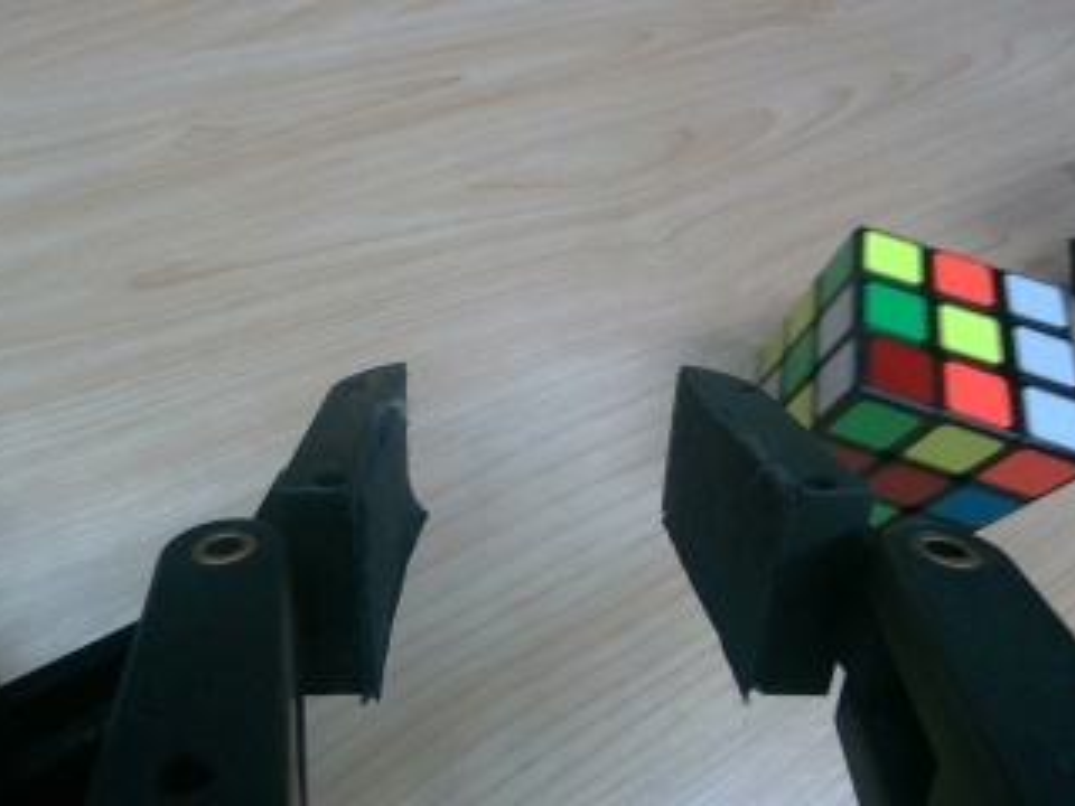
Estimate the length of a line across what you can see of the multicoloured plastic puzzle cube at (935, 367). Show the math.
Real size ≈ 7.4 cm
Edges: (841, 253), (1042, 496)
Size in pixels = sqrt((1042 - 841)^2 + (496 - 253)^2) = 315 px
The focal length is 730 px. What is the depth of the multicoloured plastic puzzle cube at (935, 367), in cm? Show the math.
Depth = focal length * real size / size in pixels = 730 * 7.4 / 315 = 17.1 cm
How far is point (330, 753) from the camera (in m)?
0.16
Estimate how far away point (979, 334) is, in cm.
17.3
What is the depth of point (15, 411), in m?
0.19
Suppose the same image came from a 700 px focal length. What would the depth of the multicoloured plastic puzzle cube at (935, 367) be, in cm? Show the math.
Depth = focal length * real size / size in pixels = 700 * 7.4 / 315 = 16.4 cm
